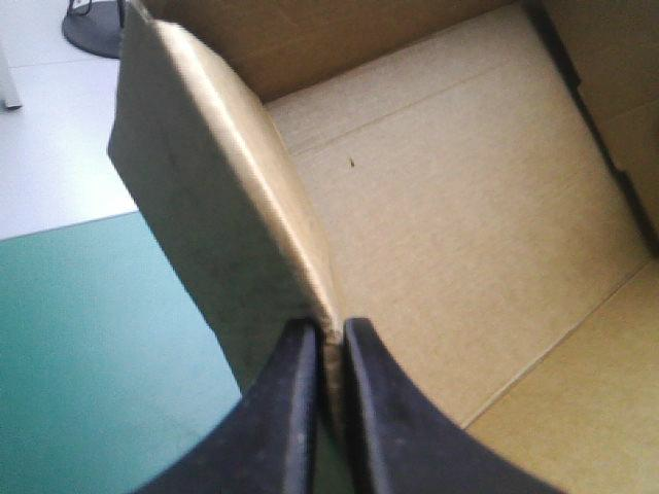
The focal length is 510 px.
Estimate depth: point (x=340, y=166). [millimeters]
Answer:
222
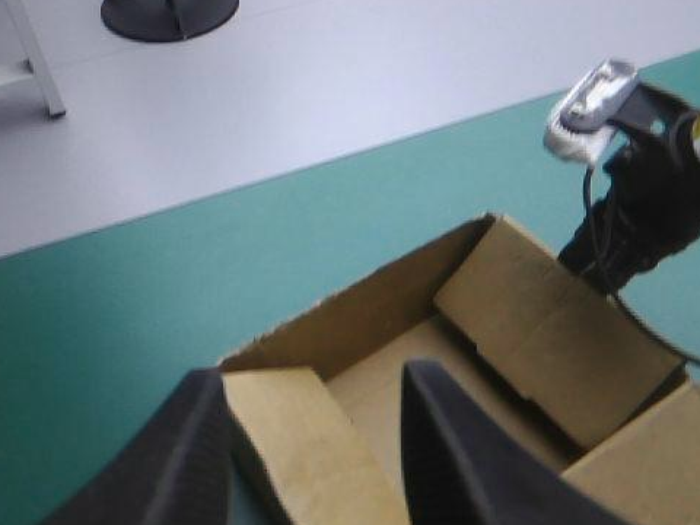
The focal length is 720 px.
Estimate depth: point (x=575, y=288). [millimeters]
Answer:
566
